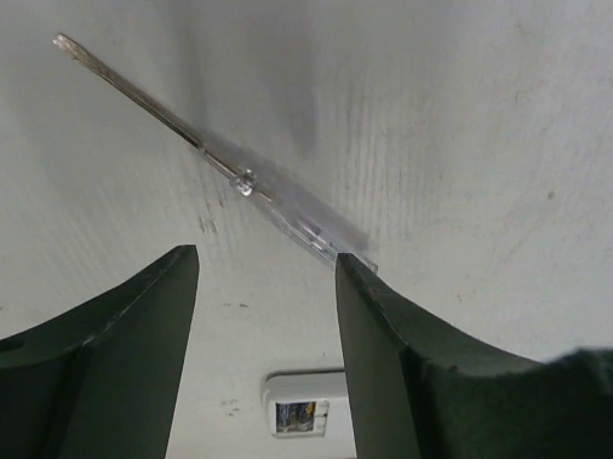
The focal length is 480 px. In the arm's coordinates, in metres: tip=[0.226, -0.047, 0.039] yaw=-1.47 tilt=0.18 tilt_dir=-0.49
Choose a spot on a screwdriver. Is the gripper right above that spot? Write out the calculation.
Screwdriver: pixel (298, 225)
Spot straight below the gripper: (257, 191)
Error right in the image ≈ 0.015 m
Error up in the image ≈ -0.019 m
Image right, in the arm's axes = (cos(yaw), sin(yaw)) = (cos(-1.47), sin(-1.47)) = (0.101, -0.995)
Image up, in the arm's axes = (-sin(yaw), cos(yaw)) = (0.995, 0.101)
Move = error right · image right + error up · image up = 0.015 · (0.101, -0.995) + (-0.019) · (0.995, 0.101) = (-0.017, -0.017) m
Goal = tip + move = (0.226, -0.047) + (-0.017, -0.017) = (0.209, -0.064) m
Length of the move = √((-0.017)² + (-0.017)²) = 0.024 m
Lined up (within 0.02 m)? 0.024 ≥ 0.02, so no
